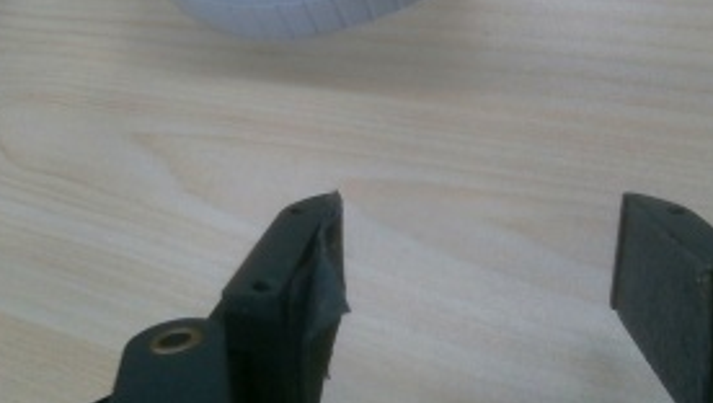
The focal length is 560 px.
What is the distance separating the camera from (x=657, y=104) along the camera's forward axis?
0.153m

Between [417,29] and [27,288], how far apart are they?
0.154m

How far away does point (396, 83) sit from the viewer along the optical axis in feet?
0.610

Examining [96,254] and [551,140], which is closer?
[551,140]

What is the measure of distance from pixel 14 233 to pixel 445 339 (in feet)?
0.510

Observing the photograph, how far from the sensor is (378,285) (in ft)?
0.515

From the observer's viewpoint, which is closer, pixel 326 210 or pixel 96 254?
pixel 326 210

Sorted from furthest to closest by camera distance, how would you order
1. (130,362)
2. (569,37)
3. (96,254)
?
(96,254)
(569,37)
(130,362)

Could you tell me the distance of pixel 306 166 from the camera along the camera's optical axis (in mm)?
182

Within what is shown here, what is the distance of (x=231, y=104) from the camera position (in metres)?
0.205

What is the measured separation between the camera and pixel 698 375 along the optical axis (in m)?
0.071

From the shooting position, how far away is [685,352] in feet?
0.246

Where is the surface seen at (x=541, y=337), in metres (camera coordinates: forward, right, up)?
(0.137, 0.047, -0.034)

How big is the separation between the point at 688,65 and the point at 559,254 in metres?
0.071

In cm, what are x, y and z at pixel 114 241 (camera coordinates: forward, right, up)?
(19.3, -7.7, -1.3)

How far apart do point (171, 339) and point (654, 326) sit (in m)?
0.071

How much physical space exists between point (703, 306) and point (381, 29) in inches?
6.07

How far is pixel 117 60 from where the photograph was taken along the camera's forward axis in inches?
9.22

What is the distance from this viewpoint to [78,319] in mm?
183

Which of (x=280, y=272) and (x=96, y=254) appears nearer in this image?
(x=280, y=272)

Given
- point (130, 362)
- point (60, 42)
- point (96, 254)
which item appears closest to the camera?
point (130, 362)

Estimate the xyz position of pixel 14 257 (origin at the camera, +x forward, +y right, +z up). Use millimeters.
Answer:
(203, -113, -19)

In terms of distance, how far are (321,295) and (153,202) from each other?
0.123 metres
